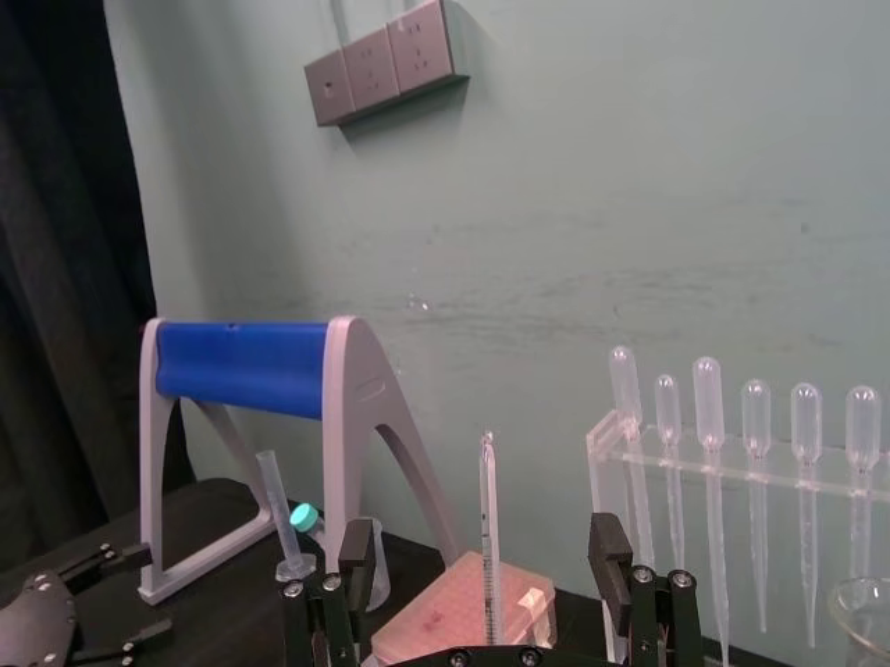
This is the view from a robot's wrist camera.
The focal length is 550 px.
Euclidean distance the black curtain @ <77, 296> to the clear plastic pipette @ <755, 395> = 90.4 centimeters
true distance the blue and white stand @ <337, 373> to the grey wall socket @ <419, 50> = 48.4 centimeters
